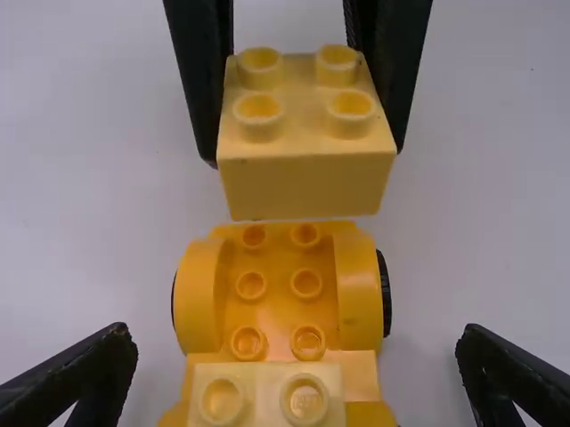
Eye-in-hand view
The gripper-frame move from the fingertips to the yellow block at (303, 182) is two millimetres to the right, forty-nine millimetres up and six millimetres back.
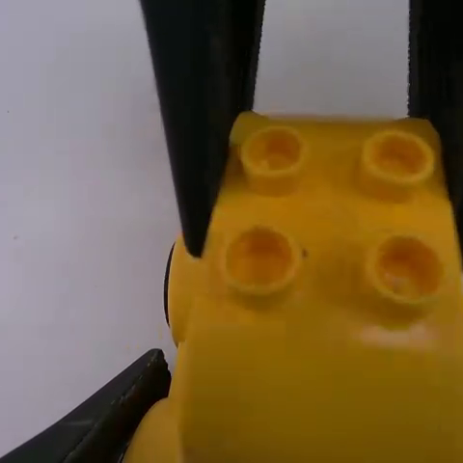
The gripper-frame move from the fingertips to the build at (333, 279) is six millimetres to the right, forty-seven millimetres up and thirty millimetres back.
